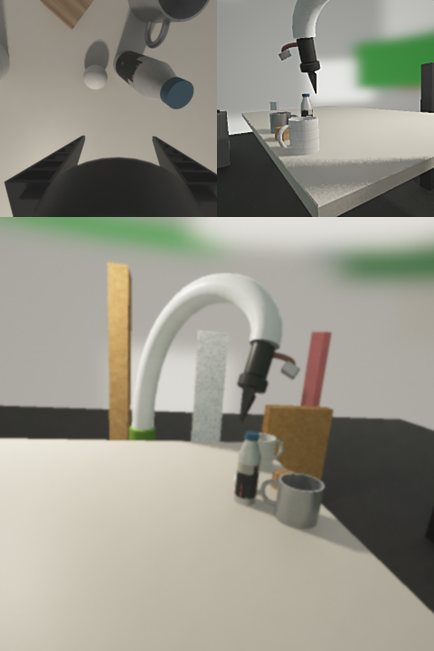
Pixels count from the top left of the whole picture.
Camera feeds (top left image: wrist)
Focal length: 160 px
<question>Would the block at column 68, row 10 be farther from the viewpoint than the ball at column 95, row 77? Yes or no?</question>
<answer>no</answer>
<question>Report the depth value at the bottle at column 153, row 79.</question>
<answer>16.6 centimetres</answer>
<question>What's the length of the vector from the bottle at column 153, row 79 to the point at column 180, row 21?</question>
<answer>9.4 centimetres</answer>
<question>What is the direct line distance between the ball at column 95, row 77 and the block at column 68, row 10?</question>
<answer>9.1 centimetres</answer>
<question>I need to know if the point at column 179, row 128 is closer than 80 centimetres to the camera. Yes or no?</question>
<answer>yes</answer>
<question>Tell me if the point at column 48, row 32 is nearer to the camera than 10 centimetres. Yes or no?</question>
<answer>no</answer>
